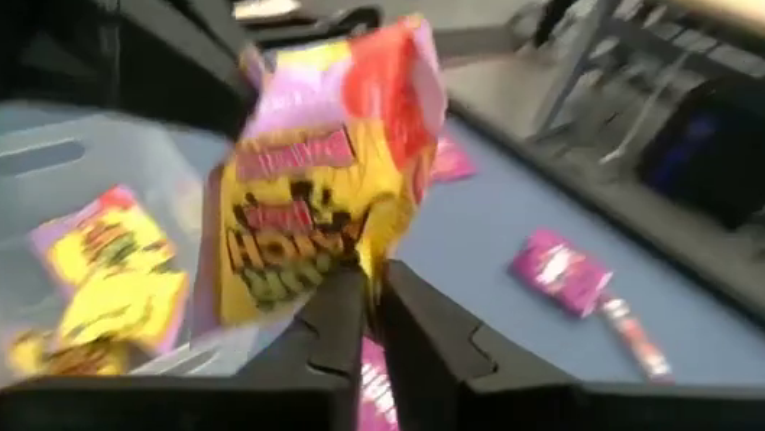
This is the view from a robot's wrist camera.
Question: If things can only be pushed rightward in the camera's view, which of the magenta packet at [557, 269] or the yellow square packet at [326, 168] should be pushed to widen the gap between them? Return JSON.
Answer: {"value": "the magenta packet"}

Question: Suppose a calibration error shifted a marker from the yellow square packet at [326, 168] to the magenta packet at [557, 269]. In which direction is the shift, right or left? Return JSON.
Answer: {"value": "right"}

